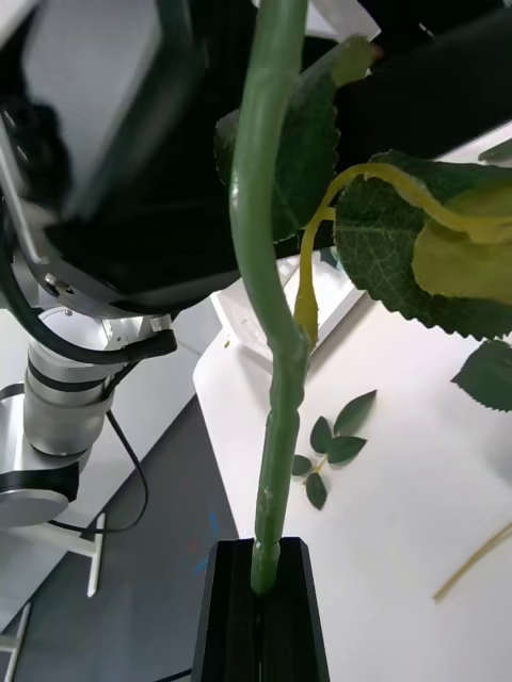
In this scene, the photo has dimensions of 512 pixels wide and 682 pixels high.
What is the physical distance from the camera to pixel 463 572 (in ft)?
1.125

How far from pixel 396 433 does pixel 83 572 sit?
10.141 feet

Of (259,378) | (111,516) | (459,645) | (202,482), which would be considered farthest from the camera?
(111,516)

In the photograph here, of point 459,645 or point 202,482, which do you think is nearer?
point 459,645

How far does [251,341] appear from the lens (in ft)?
2.267

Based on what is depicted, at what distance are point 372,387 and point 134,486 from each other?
8.984 ft

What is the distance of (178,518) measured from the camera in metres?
2.263

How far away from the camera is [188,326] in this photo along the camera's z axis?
220.8 cm

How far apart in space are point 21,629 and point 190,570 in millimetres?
2092

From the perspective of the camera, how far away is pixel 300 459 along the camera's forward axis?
560 millimetres

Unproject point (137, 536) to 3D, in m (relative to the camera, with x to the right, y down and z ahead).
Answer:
(-0.686, 1.177, 2.522)

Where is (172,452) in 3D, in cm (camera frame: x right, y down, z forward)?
(-50.9, 71.7, 272.7)

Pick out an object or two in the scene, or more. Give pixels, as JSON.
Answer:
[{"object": "rose stem", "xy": [272, 426]}]

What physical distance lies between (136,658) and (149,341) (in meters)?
2.320

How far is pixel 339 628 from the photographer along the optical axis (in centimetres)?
40.2

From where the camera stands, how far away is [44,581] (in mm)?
3239

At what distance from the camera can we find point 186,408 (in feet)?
9.472

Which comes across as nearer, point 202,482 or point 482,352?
point 482,352
